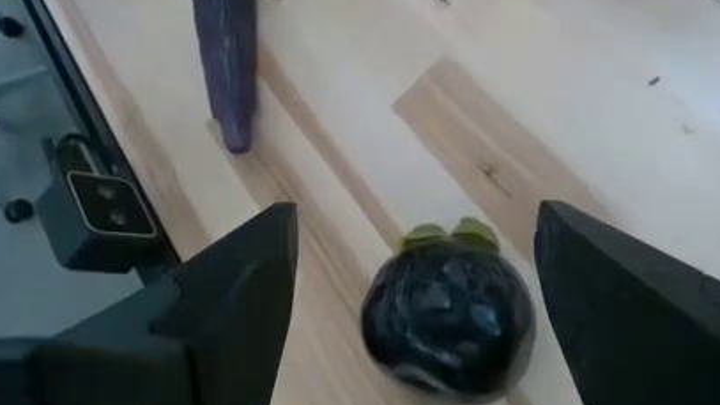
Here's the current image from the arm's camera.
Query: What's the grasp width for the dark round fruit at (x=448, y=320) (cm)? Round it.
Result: Roughly 6 cm.
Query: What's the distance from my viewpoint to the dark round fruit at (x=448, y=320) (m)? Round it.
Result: Roughly 0.20 m.
